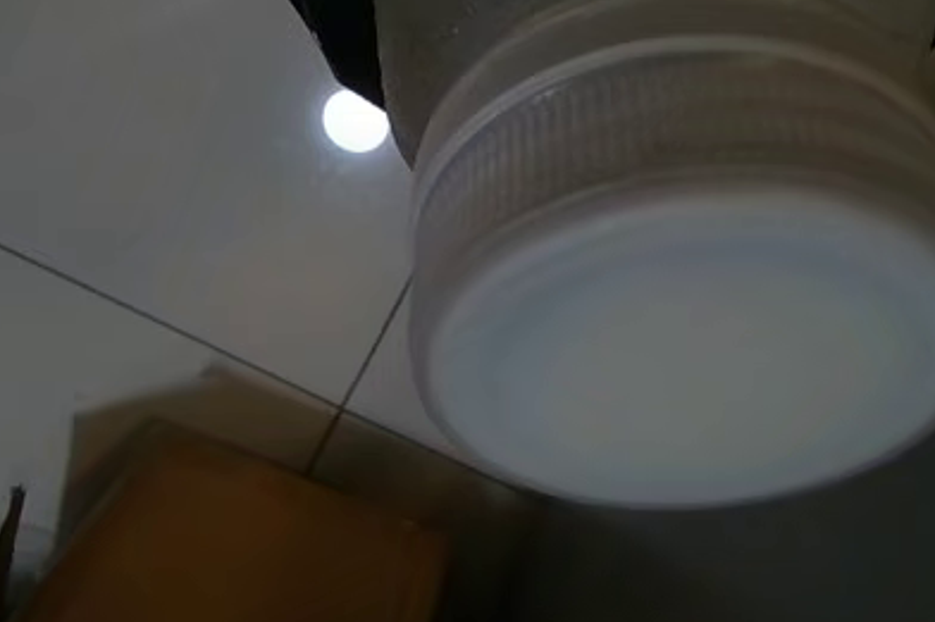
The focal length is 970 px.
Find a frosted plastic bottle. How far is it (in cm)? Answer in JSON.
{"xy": [702, 284], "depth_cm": 6.0}
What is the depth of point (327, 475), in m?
0.879
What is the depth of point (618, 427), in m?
0.072
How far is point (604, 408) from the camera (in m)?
0.070
